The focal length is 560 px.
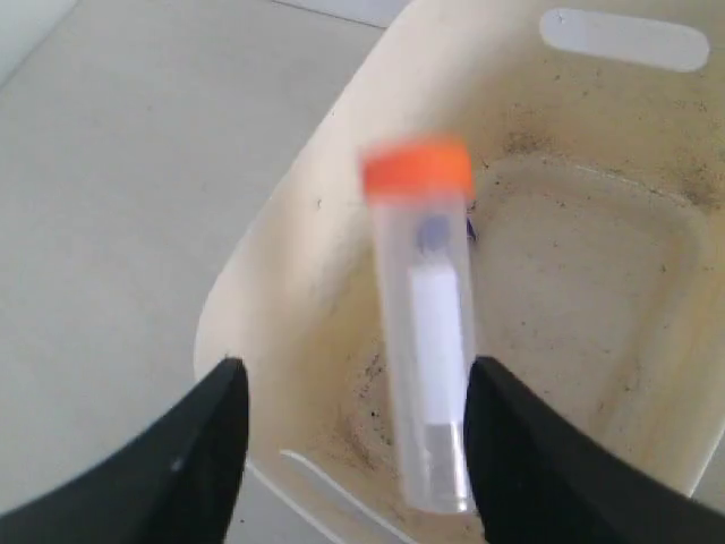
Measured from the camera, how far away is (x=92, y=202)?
51.4cm

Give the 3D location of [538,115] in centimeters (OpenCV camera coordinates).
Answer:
(10.9, -8.2, 34.5)

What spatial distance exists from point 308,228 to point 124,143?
340 millimetres

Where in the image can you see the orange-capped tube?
(425, 340)

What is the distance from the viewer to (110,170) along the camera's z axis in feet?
1.725

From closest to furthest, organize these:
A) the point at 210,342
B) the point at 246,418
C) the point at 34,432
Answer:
the point at 246,418 < the point at 210,342 < the point at 34,432

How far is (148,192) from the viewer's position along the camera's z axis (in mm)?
494

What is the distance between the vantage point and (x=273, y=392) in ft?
0.864

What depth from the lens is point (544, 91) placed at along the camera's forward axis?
0.326 meters

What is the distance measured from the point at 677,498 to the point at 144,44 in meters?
0.648

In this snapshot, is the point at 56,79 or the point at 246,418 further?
the point at 56,79

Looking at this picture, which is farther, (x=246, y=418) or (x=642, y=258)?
(x=642, y=258)

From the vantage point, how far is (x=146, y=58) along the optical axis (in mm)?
591

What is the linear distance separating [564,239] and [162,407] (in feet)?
0.948

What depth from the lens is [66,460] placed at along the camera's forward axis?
39.4cm

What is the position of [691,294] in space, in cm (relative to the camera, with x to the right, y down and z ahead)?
(18.0, 2.5, 30.7)

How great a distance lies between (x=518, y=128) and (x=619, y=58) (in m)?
0.088

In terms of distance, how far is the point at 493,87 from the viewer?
332 millimetres
